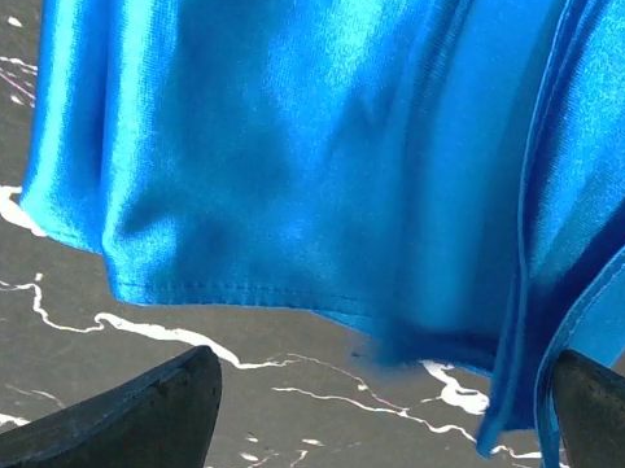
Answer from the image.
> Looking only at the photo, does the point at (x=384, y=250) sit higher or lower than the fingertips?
higher
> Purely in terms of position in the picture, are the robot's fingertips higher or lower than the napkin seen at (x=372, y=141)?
lower
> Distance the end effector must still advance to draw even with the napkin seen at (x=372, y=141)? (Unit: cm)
3.8 centimetres
